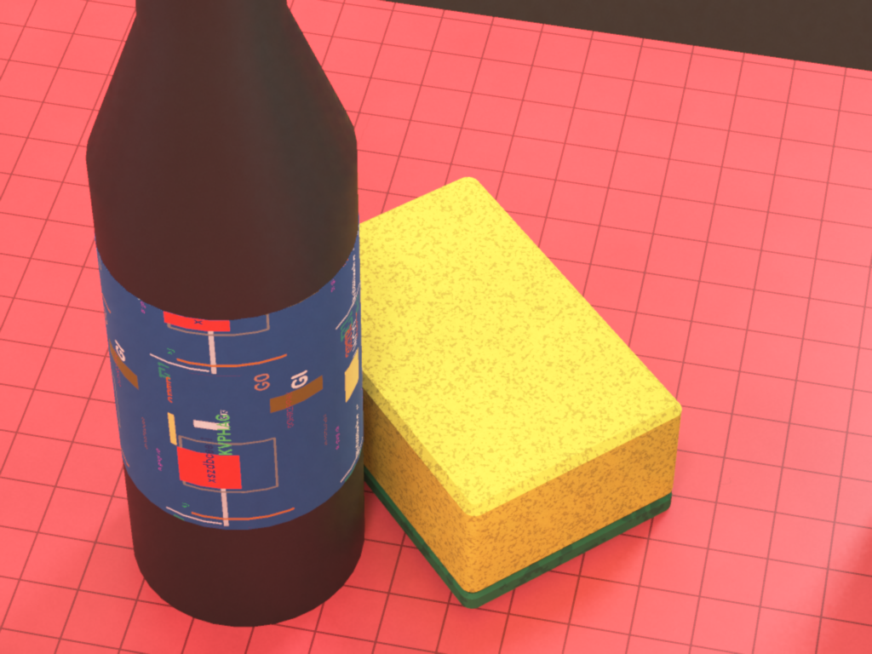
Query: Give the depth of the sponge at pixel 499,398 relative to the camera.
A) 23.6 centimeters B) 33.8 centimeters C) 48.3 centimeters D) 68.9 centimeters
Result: D) 68.9 centimeters
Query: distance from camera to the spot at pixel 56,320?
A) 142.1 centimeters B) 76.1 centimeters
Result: B) 76.1 centimeters
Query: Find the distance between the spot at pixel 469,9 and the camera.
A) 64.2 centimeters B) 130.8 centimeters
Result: B) 130.8 centimeters
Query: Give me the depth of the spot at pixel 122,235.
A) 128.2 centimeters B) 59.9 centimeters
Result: B) 59.9 centimeters
